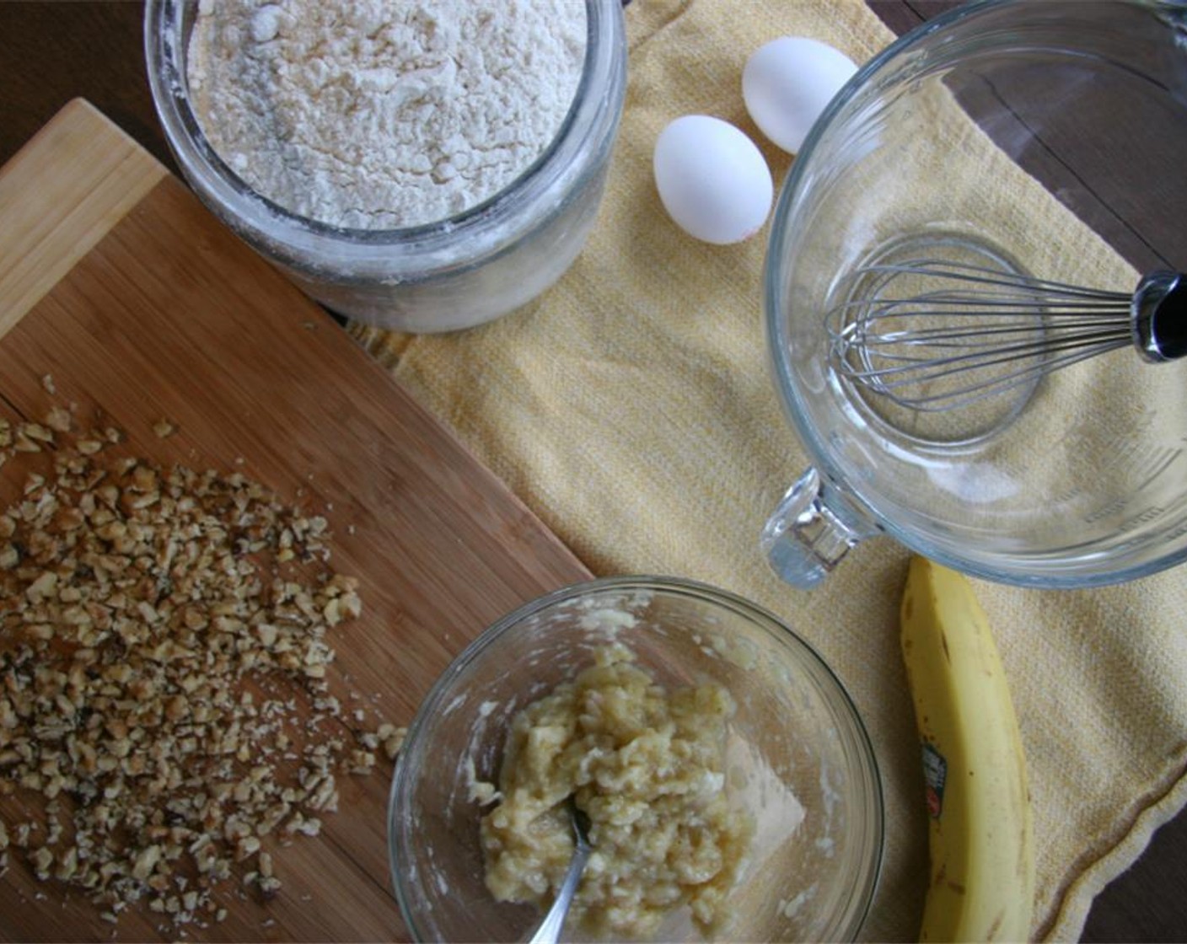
Q1. If I drew a straight line from the pitcher handle located at <811, 532> to the white egg located at <712, 179>, how long would it be, in centimetres? Answer in JSON.
A1. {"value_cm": 14.6}

Q2. What is the distance between the camera and the white egg located at <712, 179>, in centimetres? Answer in JSON.
A2. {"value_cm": 69.5}

Q3. From the spot at pixel <232, 34>, how far is the spot at pixel <919, 683>, in centimetres? Answer in JSON.
A3. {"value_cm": 37.0}

